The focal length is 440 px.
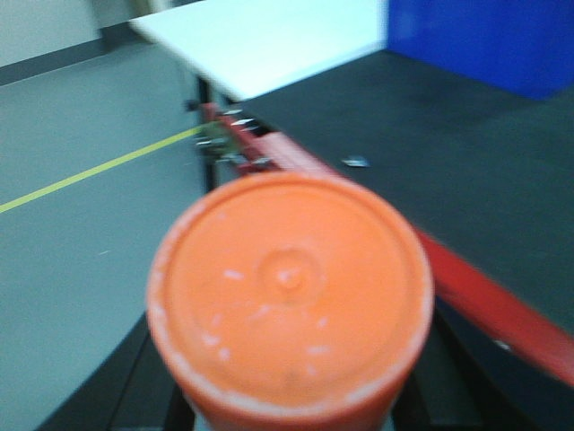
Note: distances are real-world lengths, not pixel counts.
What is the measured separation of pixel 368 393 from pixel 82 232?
67.54 inches

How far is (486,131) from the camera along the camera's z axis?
1.978 feet

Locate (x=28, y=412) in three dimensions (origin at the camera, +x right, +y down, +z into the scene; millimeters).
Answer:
(-627, 516, 1090)

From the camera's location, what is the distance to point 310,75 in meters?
0.798

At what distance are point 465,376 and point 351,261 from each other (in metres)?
0.031

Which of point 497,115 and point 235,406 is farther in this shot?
point 497,115

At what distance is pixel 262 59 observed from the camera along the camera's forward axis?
2.929 feet

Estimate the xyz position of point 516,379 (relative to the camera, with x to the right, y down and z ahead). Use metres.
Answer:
(0.040, 0.031, 0.077)

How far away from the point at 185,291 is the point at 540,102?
2.299 feet

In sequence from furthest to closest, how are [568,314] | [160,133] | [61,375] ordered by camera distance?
[160,133] > [61,375] > [568,314]

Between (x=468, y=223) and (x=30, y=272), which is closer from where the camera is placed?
(x=468, y=223)

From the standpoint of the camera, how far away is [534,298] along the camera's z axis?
39.2 cm

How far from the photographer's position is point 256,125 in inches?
27.28

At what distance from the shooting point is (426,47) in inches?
29.89

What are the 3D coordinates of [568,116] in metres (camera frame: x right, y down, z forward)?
(0.385, -0.115, 0.610)

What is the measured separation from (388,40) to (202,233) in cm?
82.2

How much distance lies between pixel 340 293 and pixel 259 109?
66.4 cm

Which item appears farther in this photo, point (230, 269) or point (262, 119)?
point (262, 119)

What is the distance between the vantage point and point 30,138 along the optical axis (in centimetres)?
218.5

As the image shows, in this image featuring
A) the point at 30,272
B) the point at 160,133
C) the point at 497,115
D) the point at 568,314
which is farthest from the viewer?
the point at 160,133

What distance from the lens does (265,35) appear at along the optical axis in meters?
1.010

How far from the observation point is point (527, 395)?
0.235 feet
